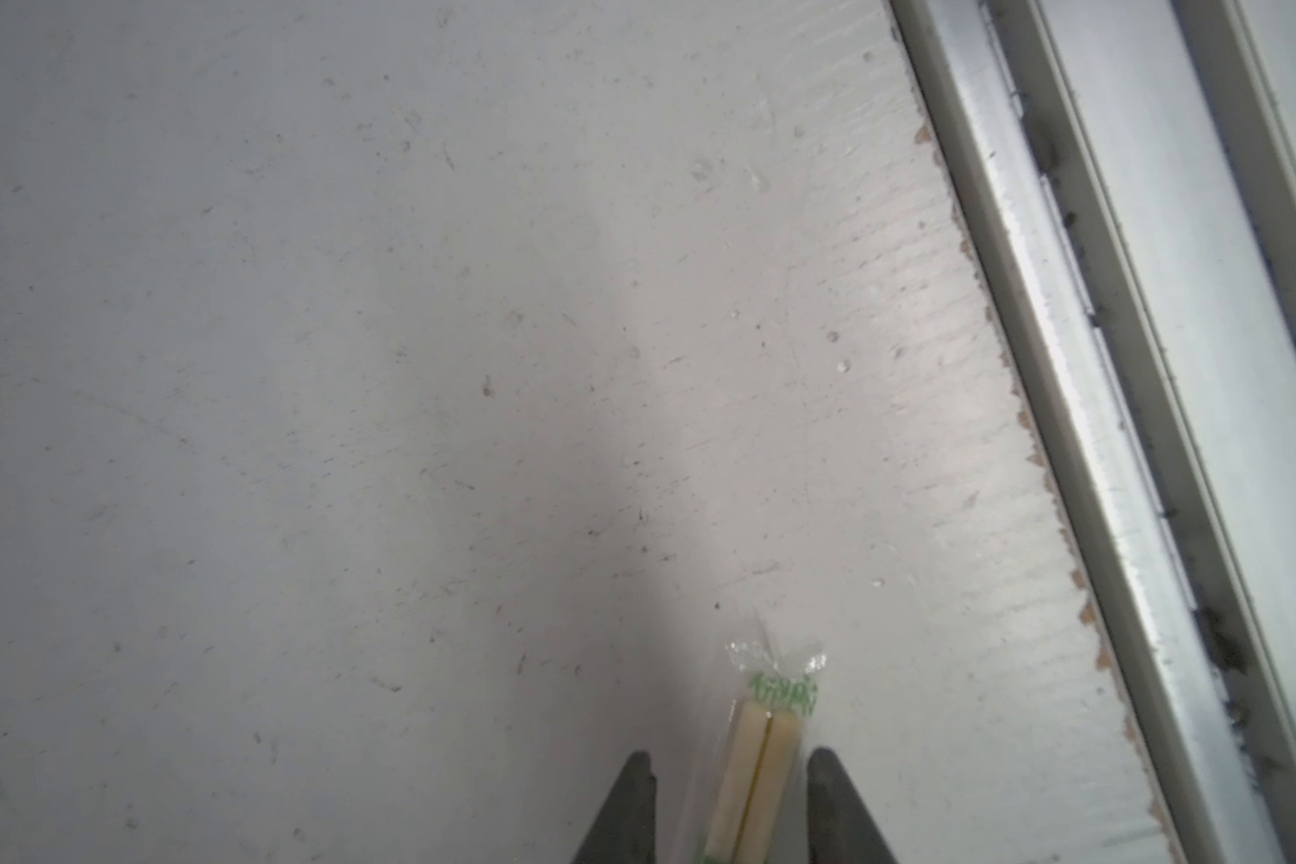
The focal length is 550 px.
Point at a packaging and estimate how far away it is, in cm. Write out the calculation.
Position in the image: (764, 705)
Endpoints: (698, 765), (788, 789)
Size in pixels = sqrt((788 - 698)^2 + (789 - 765)^2) = 93 px
True size: about 1.8 cm
Distance = focal length * true size / size in pixels = 550 * 1.8 / 93 = 10.6 cm
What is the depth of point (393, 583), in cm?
12.1
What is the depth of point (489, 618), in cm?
11.8
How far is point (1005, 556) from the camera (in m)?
0.10
